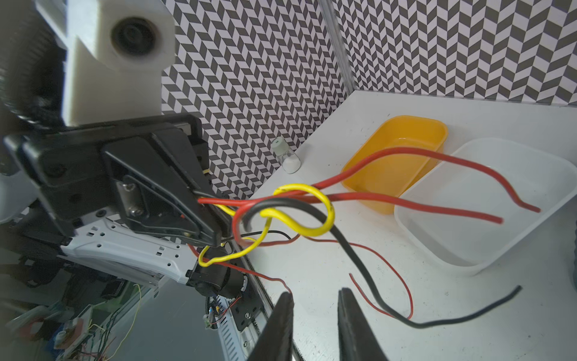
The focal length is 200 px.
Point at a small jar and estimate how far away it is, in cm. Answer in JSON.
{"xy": [287, 158], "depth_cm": 71.3}
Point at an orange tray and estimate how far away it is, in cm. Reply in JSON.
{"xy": [411, 128], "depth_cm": 55.9}
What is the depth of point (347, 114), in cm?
81.8
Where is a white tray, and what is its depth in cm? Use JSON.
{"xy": [463, 243], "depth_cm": 36.6}
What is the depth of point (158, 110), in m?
0.143
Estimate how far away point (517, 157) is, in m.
0.371
